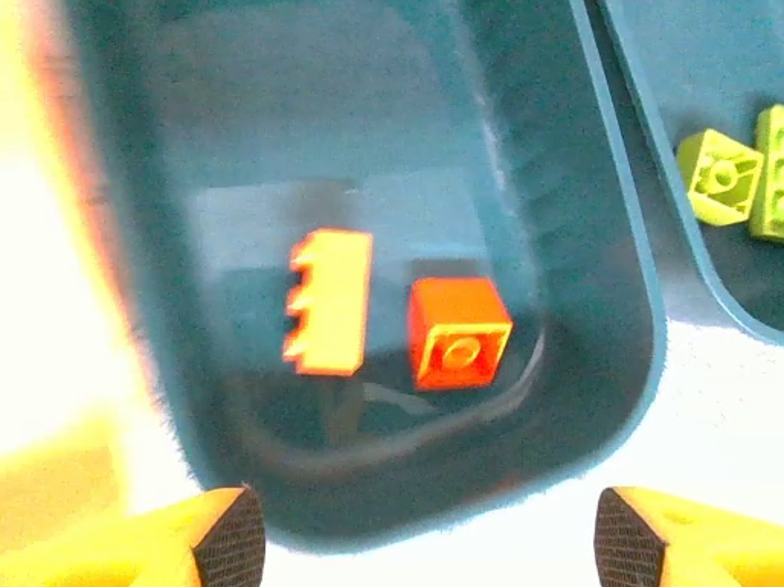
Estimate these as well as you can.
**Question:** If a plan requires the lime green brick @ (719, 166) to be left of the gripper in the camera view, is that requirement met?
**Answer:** no

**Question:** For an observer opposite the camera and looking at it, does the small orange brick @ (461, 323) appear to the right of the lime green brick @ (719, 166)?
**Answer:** yes

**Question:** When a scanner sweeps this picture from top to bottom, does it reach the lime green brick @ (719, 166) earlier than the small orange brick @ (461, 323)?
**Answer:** yes

